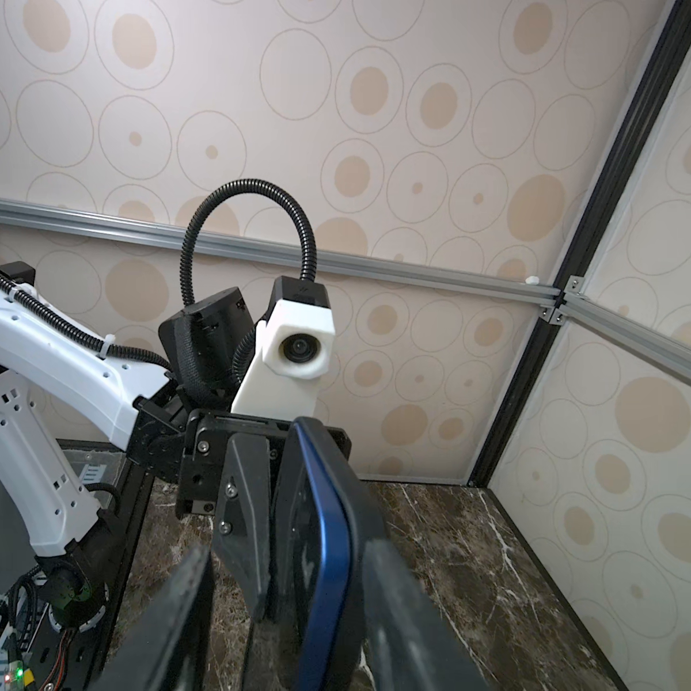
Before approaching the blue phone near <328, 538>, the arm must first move eleven millimetres to the right and two millimetres up.
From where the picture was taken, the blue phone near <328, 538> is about ninety-eight millimetres away.
